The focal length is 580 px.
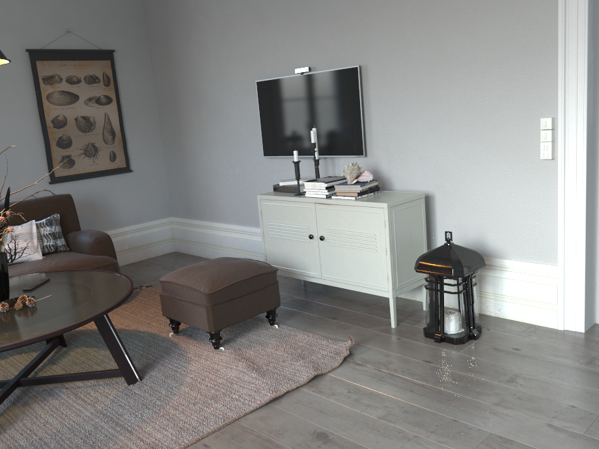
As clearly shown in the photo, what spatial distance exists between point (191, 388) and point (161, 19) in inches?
149

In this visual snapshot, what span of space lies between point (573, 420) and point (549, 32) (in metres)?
1.90

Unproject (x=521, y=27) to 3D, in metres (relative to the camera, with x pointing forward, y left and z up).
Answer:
(3.06, -1.18, 1.05)

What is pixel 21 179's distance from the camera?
16.2ft

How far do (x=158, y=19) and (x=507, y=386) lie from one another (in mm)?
4490

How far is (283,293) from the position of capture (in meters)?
4.27

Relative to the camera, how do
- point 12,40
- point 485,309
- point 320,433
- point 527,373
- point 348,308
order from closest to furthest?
point 320,433, point 527,373, point 485,309, point 348,308, point 12,40

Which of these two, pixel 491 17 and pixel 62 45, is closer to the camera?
pixel 491 17

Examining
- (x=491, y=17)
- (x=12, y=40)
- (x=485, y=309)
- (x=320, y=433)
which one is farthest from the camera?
(x=12, y=40)

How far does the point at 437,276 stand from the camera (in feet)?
10.1

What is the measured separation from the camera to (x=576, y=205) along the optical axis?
9.89 ft

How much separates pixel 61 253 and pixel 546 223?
3332 millimetres

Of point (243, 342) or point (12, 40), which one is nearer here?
point (243, 342)

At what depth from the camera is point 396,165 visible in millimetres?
3812

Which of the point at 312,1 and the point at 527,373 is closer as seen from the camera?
the point at 527,373

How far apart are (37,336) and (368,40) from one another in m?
2.65

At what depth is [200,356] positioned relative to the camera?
3264 millimetres

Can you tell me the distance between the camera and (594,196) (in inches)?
120

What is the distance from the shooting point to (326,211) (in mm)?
3632

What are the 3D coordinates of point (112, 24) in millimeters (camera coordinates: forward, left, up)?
(5378, 1731, 1851)

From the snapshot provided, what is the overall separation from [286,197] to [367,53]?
1088 millimetres

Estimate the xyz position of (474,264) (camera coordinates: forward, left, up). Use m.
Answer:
(3.09, -0.94, -0.22)

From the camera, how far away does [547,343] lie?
3.03m
